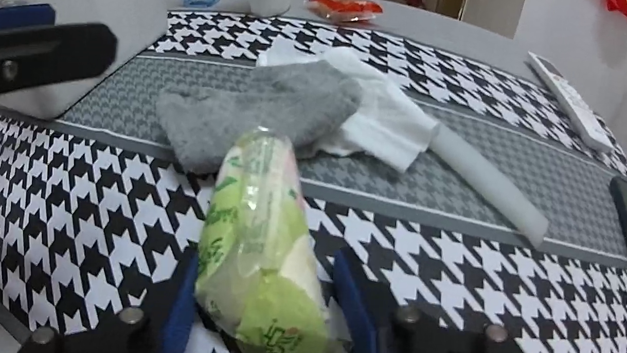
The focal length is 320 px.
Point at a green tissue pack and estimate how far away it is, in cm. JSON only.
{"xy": [263, 250], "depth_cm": 9.4}
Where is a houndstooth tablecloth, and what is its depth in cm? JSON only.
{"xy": [63, 193], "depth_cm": 15.2}
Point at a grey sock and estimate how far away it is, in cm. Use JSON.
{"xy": [258, 105], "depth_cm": 17.2}
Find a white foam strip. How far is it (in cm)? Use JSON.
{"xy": [489, 183], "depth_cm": 14.7}
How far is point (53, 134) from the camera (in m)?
0.190
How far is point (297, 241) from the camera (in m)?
0.099
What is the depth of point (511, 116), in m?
0.209
